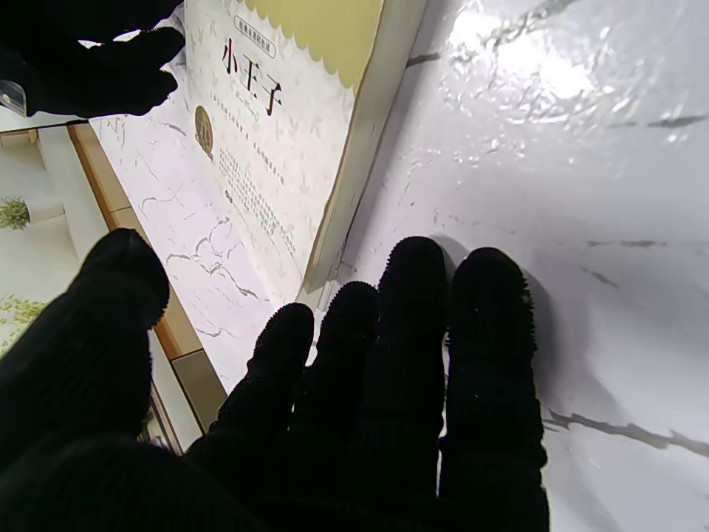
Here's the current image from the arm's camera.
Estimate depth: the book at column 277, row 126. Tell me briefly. Approximately 15.4 cm.
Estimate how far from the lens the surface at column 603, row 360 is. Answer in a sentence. Its depth is about 9.9 cm.
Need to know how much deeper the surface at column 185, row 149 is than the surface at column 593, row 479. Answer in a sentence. The surface at column 185, row 149 is 17.9 cm farther back.
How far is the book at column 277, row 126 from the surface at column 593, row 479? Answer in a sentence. My estimate is 14.7 cm.
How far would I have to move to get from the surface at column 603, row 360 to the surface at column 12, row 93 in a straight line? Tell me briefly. Estimated: 24.2 cm.
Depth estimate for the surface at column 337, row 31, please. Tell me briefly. 11.4 cm from the camera.
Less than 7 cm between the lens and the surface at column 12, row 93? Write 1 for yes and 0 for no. 0
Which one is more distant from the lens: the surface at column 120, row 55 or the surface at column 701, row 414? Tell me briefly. The surface at column 120, row 55.
